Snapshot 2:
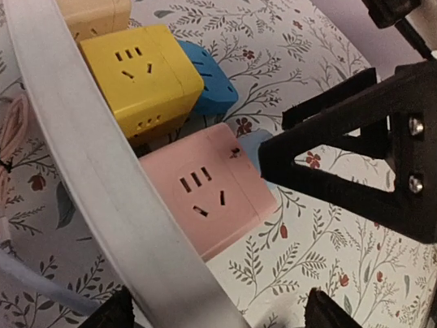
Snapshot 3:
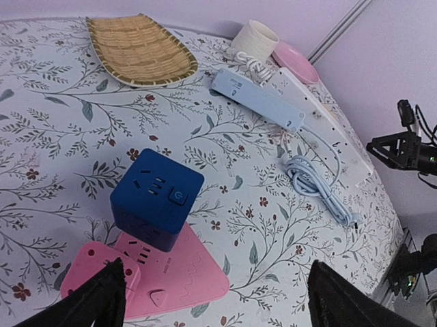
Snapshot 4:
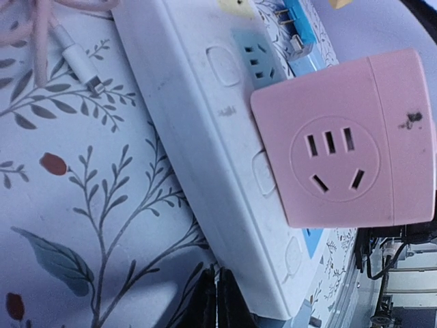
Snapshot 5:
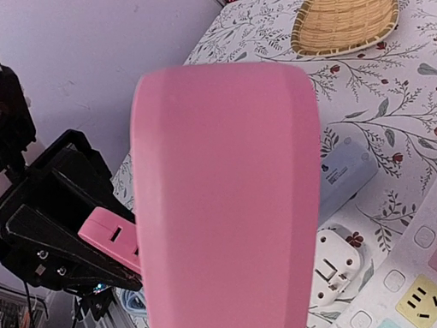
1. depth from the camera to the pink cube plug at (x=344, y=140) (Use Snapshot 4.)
~6.5 centimeters
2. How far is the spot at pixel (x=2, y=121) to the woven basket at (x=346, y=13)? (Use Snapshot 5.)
~45.7 centimeters
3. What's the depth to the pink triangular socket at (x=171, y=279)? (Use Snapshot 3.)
~18.8 centimeters
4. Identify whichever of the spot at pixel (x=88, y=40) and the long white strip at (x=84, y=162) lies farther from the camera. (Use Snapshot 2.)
the spot at pixel (x=88, y=40)
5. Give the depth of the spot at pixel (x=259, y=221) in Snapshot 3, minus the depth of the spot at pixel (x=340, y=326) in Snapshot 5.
12.3 centimeters
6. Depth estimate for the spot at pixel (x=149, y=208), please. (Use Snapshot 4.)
~8.5 centimeters
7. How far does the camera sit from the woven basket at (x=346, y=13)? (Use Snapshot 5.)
~38.2 centimeters
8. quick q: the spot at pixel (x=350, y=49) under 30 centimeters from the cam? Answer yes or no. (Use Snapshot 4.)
no
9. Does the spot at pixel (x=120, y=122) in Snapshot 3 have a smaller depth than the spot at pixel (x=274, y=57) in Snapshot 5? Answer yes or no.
yes
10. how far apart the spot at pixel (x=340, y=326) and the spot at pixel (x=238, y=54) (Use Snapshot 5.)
~49.7 centimeters
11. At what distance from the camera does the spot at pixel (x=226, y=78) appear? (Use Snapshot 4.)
~7.7 centimeters
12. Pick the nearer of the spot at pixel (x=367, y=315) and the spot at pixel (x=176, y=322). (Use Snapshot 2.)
the spot at pixel (x=176, y=322)
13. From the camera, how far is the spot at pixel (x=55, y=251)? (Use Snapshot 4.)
~5.8 centimeters
